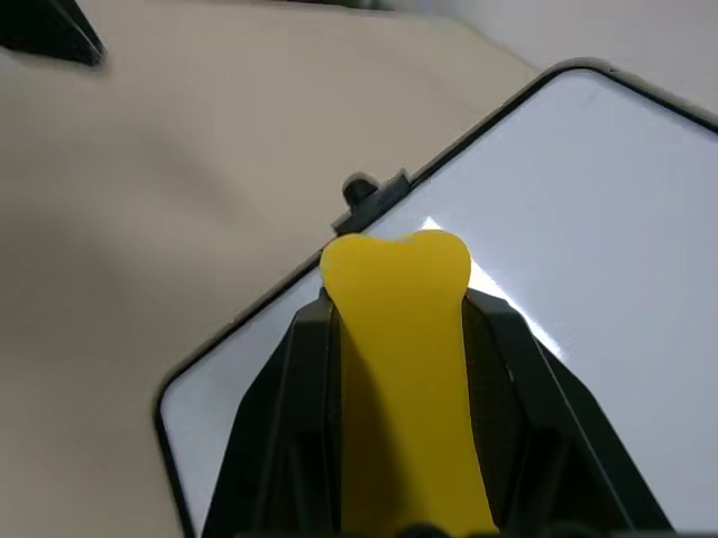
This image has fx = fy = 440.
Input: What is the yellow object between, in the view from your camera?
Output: The two black gripper fingers
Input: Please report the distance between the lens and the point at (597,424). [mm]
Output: 63 mm
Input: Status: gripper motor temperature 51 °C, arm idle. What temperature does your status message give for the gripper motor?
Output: The gripper motor is at 51 °C.
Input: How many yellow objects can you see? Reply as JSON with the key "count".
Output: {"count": 1}
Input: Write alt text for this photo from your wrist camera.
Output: A yellow object with a rounded, notched end is held between black gripper fingers above a glossy white board with a dark rim.
